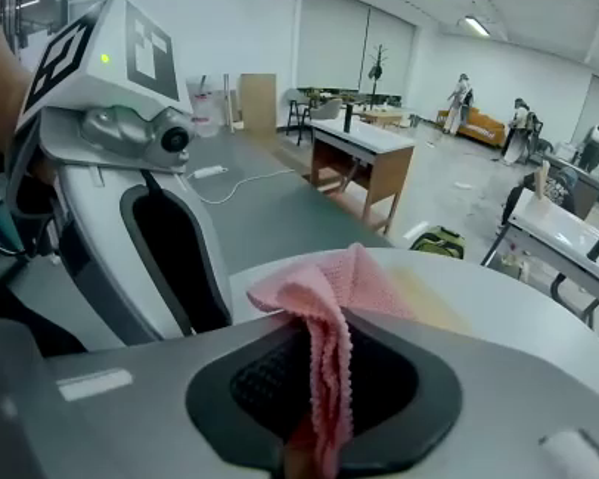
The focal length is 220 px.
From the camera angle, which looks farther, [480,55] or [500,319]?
[480,55]

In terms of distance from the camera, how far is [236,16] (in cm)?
216.6

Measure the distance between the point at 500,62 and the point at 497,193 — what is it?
4177 mm

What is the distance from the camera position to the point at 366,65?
12.584 ft

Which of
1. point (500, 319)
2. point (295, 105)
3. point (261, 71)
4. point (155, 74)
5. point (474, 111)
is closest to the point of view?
point (155, 74)

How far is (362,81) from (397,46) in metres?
1.494

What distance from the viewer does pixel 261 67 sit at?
287.8 cm

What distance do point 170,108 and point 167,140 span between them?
0.021 m

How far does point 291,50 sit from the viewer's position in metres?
2.890

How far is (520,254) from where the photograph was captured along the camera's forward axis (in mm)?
841

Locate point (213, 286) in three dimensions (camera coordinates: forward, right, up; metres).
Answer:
(0.137, -0.053, -0.030)

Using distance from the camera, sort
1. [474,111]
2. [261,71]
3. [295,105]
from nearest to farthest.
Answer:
1. [261,71]
2. [295,105]
3. [474,111]

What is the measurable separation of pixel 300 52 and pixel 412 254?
431.3cm

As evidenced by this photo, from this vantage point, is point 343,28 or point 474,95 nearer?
point 343,28

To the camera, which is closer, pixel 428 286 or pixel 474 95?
pixel 428 286

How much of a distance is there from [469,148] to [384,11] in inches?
144.53

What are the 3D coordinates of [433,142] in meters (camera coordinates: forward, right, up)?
(3.918, 2.854, 2.020)

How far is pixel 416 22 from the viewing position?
3323mm

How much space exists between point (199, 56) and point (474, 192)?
425.0 cm

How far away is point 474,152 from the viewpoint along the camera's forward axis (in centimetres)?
359.8

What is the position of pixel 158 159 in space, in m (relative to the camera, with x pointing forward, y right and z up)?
(0.127, -0.092, 0.047)

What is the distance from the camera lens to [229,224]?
55.03 inches

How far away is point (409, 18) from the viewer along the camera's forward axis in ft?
10.448
